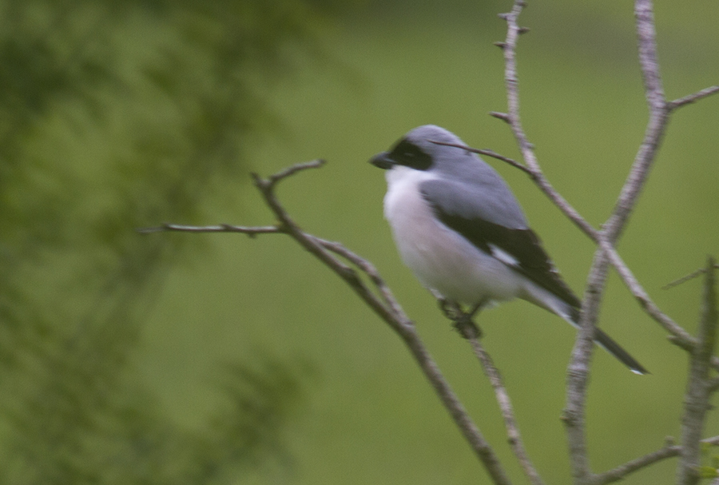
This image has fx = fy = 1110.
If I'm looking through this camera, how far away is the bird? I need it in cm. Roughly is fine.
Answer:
66
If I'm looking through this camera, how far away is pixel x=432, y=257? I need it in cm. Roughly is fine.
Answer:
65
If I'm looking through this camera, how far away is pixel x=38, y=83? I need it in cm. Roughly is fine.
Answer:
87
